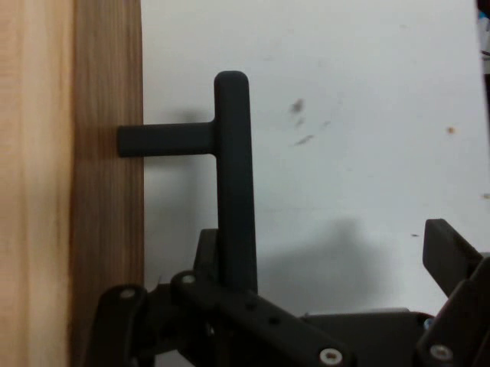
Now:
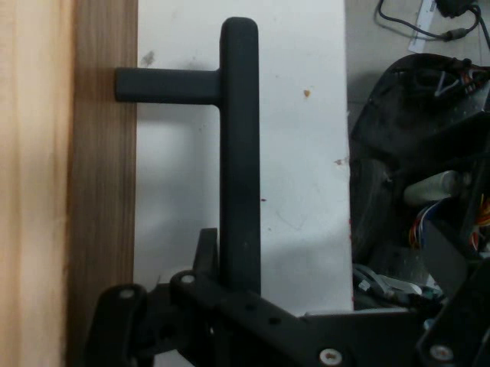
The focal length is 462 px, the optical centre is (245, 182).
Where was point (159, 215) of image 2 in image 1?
[316, 253]
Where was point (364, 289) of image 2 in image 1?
hidden
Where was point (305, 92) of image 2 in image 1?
[450, 129]
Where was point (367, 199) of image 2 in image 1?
hidden
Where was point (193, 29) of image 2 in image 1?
[337, 74]
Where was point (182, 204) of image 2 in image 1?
[337, 241]
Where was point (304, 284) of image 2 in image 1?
hidden
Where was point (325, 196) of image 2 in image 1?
[476, 230]
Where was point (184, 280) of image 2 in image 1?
on the gripper
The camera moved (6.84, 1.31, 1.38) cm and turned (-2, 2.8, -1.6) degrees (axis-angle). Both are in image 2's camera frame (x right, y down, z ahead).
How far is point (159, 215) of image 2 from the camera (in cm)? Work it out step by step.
Same point in image 1: (316, 253)
Lens distortion: small
With the camera's turn undone = (316, 253) rotated by (2, -2.8, 1.6) degrees = (291, 238)
Shift in x = 291 - 159 = 132 px
Pixels from centre = 291 - 245 = 46 px
Depth = (focal length * move right - pixels from centre * move ahead) / shift = (462 * 6.84 - 46 * 1.38) / 132 = (3160.08 - 63.48) / 132 = 3096.6 / 132 = 23.5 cm
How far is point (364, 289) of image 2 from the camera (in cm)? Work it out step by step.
Same point in image 1: hidden, so can't triangulate
Depth by eye ≈ 62.3 cm
